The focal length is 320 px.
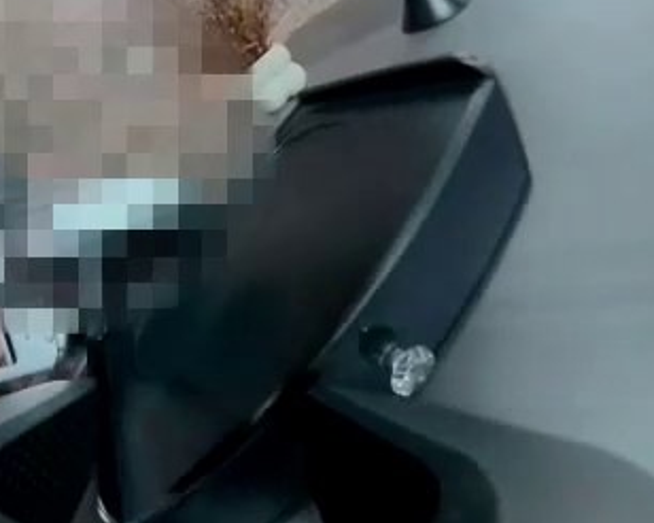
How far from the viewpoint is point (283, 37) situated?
3.112ft

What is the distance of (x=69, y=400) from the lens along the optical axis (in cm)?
6.0

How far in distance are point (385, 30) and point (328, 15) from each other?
0.371m

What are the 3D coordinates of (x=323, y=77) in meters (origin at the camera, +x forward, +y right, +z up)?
(0.454, 0.011, 0.272)

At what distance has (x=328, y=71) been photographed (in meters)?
0.463

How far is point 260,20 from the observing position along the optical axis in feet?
1.263

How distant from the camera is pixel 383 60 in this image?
1.231ft

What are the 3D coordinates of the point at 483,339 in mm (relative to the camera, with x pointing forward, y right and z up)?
(157, 74, -36)

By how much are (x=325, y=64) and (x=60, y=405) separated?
0.561 m

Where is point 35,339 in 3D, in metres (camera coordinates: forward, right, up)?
(0.127, -0.157, -0.050)

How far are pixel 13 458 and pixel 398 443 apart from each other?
7.4 centimetres

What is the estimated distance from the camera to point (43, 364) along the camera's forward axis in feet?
0.418

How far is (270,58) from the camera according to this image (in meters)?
0.425

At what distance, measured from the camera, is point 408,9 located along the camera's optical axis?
1.176 feet

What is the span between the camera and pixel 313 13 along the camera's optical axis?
1127mm
